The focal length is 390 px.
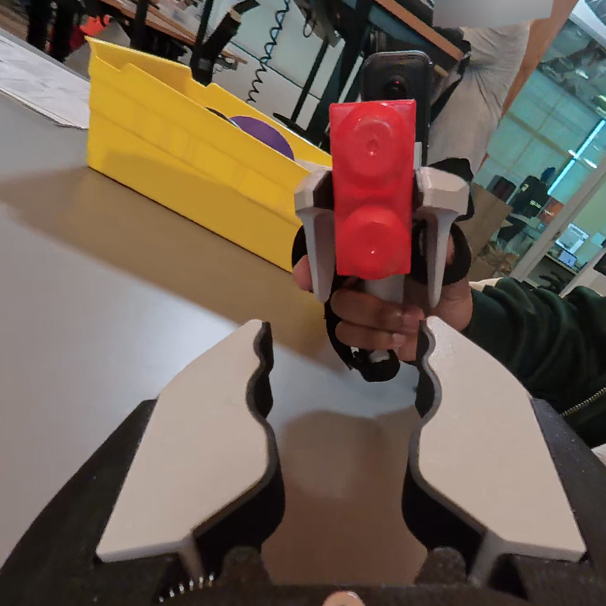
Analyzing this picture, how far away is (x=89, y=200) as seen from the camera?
36.5 cm

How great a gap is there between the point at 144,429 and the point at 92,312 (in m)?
0.186

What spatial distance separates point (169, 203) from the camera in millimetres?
420

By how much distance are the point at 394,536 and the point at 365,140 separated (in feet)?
0.629

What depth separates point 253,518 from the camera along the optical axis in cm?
6.7

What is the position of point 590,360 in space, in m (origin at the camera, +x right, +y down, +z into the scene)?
(0.275, 0.055, 0.338)

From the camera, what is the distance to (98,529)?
65 millimetres

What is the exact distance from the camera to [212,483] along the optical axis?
71 mm

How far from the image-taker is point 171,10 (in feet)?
13.405

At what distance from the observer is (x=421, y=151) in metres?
0.270

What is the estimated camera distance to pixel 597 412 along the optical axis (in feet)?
0.943

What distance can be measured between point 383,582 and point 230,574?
0.157 m

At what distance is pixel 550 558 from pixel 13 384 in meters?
0.212

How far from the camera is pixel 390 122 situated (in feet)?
0.436

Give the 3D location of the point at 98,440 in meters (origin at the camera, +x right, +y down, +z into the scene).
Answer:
(-0.088, 0.061, 0.178)

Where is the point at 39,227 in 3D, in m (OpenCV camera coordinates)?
(-0.174, -0.048, 0.299)
